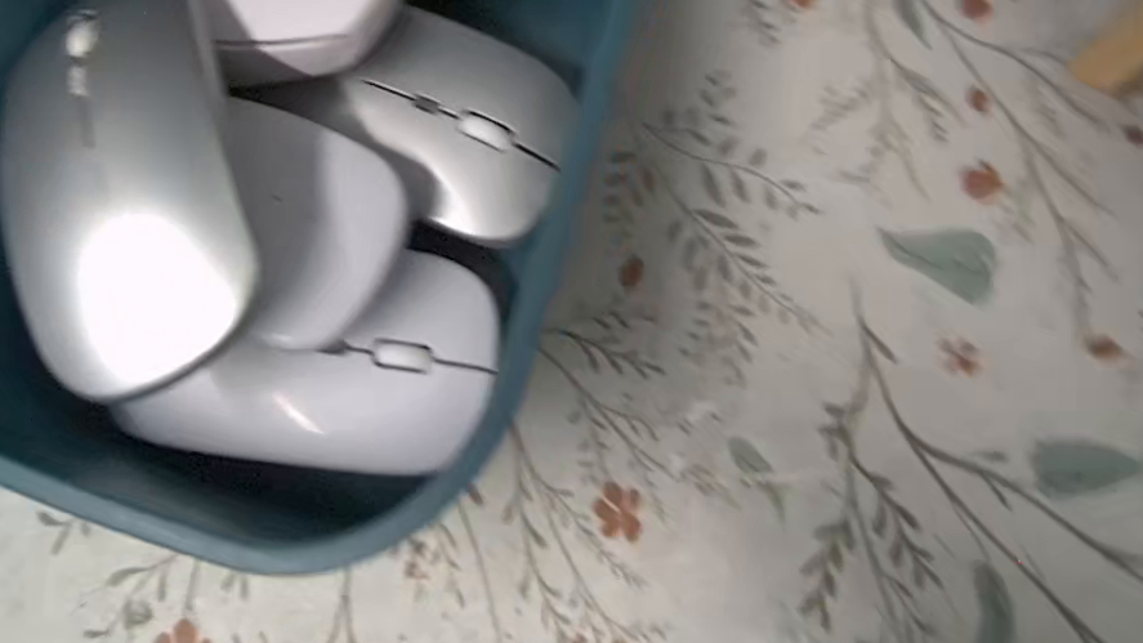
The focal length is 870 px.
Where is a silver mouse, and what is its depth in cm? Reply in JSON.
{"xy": [133, 253], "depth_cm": 19.6}
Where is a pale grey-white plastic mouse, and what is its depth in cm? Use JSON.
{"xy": [451, 102], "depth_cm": 24.4}
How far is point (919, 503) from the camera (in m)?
0.227
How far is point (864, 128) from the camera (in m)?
0.260
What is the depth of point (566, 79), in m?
0.270
